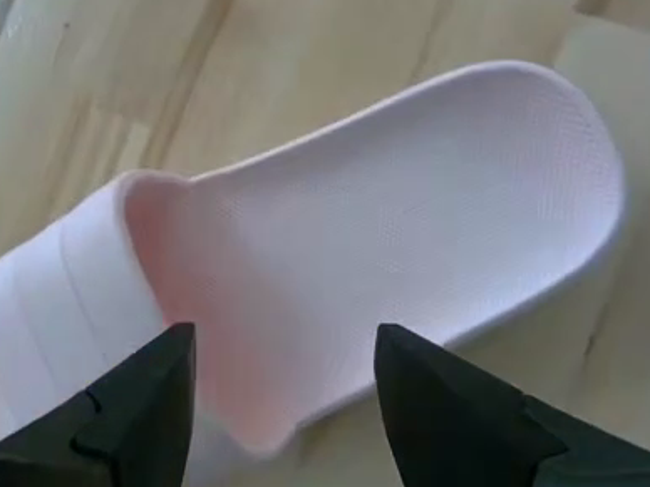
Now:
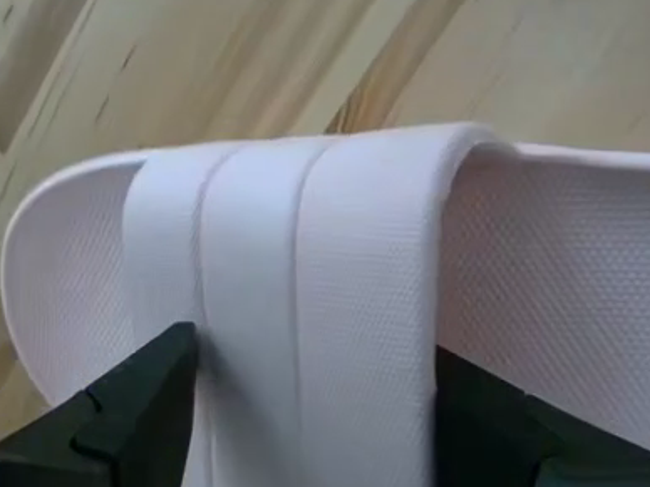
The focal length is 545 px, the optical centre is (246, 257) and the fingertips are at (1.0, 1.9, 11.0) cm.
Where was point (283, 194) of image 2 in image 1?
[58, 262]
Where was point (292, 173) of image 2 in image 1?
[56, 248]
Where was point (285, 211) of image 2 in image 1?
[63, 272]
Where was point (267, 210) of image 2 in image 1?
[55, 275]
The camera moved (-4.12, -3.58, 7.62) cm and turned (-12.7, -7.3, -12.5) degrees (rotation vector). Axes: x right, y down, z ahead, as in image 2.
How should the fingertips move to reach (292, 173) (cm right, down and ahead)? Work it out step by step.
Same point in image 1: (56, 248)
Lens distortion: small
Without the rotation = (56, 248) rotated by (12.7, 7.3, 12.5) degrees = (145, 94)
Disparity in x = 145 - 292 = -147 px
Pixels from centre = 145 - 246 = -101 px
Depth = (focal length * move right - pixels from centre * move ahead) / disparity = (545 * (-4.12) - (-101) * 7.62) / (-147) = (-2245.4 - (-769.62)) / (-147) = -1475.78 / (-147) = 10.0 cm
Right of the camera = (x - centre x) * depth / focal length = (292 - 246) * 10.0 / 545 = 0.8 cm
Down from the camera = (y - centre y) * depth / focal length = (173 - 257) * 10.0 / 545 = -1.5 cm
Offset = (right, down, depth) - fingertips = (0.8, -1.5, 10.0) - (1.0, 1.9, 11.0) = (-0.2, -3.4, -1.0) cm
Between the fingers? no
